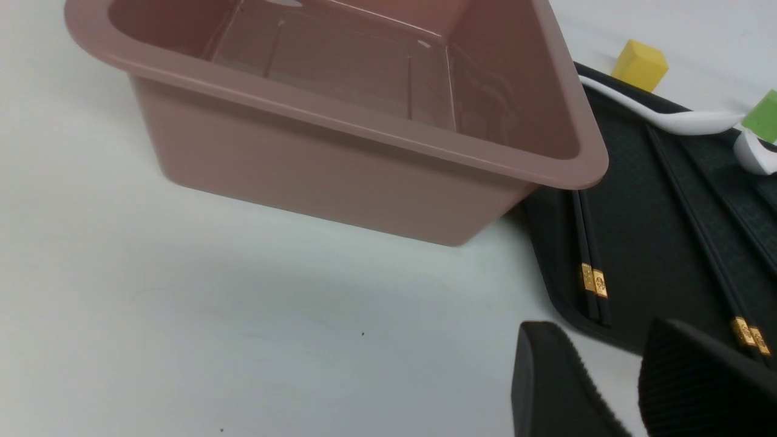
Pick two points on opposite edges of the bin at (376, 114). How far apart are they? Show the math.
Actual size ~ 20.6 cm
Edges: (145, 122), (595, 122)
Apparent size = 595 - 145 = 450 px
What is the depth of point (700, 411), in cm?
9.9
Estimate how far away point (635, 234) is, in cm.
36.3
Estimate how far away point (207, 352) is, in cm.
22.2
